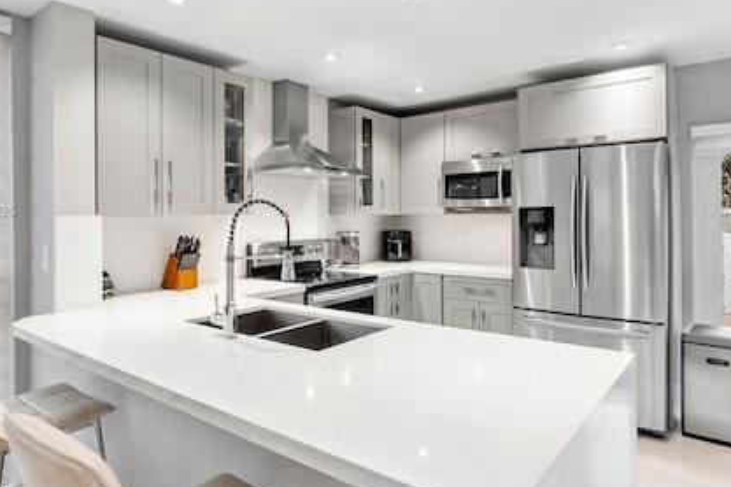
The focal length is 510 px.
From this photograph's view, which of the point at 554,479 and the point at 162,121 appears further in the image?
the point at 162,121

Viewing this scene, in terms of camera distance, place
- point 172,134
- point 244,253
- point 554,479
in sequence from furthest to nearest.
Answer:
point 244,253
point 172,134
point 554,479

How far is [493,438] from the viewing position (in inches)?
42.3

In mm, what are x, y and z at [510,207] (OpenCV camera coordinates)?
(1145, -292, 4004)

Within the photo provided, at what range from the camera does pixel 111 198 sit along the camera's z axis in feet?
8.76

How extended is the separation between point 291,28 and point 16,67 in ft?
4.66

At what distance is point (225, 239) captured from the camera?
145 inches

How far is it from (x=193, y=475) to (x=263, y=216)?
95.2 inches

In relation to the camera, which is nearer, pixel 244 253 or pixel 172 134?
pixel 172 134

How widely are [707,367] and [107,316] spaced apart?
3.39m

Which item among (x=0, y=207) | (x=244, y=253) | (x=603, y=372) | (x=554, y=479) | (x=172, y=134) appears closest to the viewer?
(x=554, y=479)

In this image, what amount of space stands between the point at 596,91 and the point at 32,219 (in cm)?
348

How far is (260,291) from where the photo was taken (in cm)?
313

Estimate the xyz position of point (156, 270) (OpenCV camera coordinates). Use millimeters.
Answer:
(-1350, 169, 3280)

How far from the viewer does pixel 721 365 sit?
312 centimetres

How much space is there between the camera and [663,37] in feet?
9.41

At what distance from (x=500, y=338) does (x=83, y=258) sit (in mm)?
2022

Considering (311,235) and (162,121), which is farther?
(311,235)

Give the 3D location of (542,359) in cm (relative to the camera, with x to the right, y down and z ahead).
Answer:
(56, 37, 165)

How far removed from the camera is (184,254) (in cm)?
327

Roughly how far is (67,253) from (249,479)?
62.7 inches

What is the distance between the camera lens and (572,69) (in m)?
3.53

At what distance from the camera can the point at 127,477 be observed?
2.02 metres
